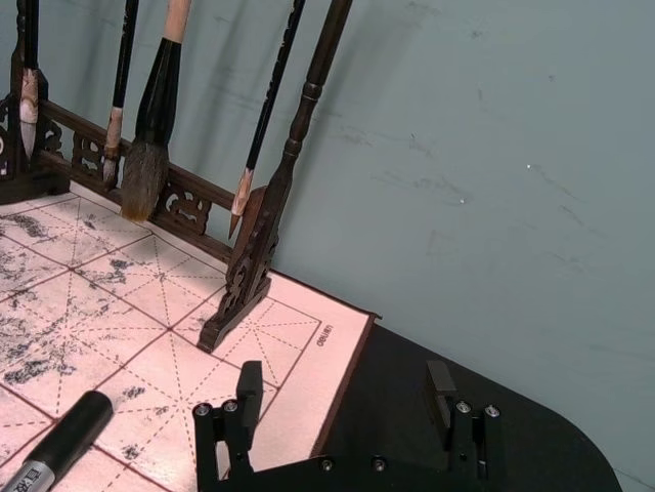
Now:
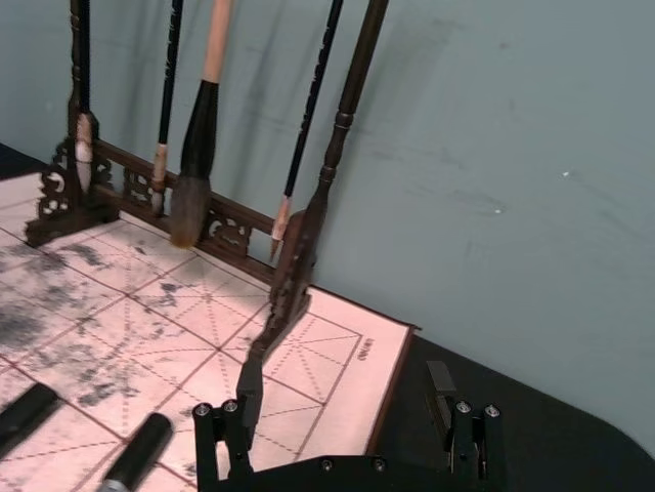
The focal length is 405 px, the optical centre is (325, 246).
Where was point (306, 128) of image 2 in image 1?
[272, 97]
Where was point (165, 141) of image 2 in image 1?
[120, 105]
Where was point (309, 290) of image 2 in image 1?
[269, 274]
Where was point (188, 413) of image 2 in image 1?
[132, 395]
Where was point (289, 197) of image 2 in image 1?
[251, 170]
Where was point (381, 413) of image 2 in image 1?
[337, 398]
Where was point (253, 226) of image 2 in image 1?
[212, 200]
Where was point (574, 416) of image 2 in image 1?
[525, 406]
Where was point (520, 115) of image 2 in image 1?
[487, 105]
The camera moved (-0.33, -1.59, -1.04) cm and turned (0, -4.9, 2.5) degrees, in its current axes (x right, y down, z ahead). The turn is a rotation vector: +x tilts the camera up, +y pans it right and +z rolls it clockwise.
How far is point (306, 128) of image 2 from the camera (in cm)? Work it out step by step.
In image 1: (272, 97)
Lens distortion: small
Corrected for the turn = (272, 97) rotated by (0, 4.9, -2.5) degrees = (301, 100)
Shift in y = 100 - 128 = -28 px
Pixels from centre = 100 - 246 = -146 px
Depth = (focal length * move down - pixels from centre * move ahead) / shift = (405 * (-1.59) - (-146) * (-1.04)) / (-28) = (-643.95 - 151.84) / (-28) = -795.79 / (-28) = 28.4 cm
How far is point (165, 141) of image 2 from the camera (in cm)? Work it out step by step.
In image 1: (120, 105)
Lens distortion: small
Corrected for the turn = (120, 105) rotated by (0, 4.9, -2.5) degrees = (156, 118)
Shift in y = 118 - 141 = -23 px
Pixels from centre = 118 - 246 = -128 px
Depth = (focal length * move down - pixels from centre * move ahead) / shift = (405 * (-1.59) - (-128) * (-1.04)) / (-23) = (-643.95 - 133.12) / (-23) = -777.07 / (-23) = 33.8 cm
